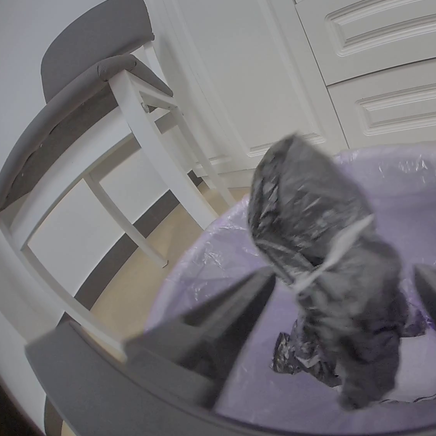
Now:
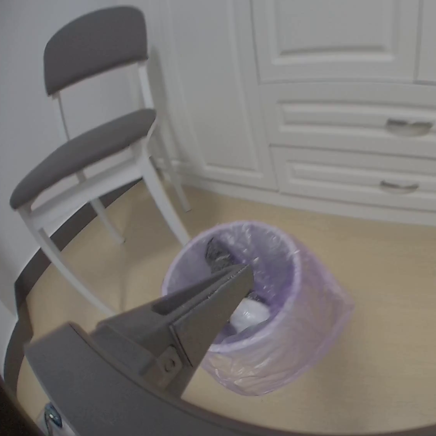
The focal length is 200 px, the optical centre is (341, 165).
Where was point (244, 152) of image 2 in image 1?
[294, 112]
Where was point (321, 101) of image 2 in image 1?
out of view
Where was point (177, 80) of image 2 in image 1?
[194, 55]
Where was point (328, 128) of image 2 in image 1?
[410, 29]
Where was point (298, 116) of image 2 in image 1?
[362, 27]
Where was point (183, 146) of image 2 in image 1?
[218, 137]
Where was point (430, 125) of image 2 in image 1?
out of view
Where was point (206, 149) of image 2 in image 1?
[245, 129]
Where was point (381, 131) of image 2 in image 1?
out of view
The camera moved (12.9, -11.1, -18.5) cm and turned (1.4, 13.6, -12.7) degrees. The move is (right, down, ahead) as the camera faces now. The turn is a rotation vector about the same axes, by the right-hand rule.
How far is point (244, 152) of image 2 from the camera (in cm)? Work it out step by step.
Same point in image 1: (294, 112)
Lens distortion: too large to triangulate
Depth by eye ~ 63.5 cm
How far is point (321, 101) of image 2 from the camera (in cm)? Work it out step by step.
Same point in image 1: out of view, so can't triangulate
Depth by eye ~ 48.7 cm
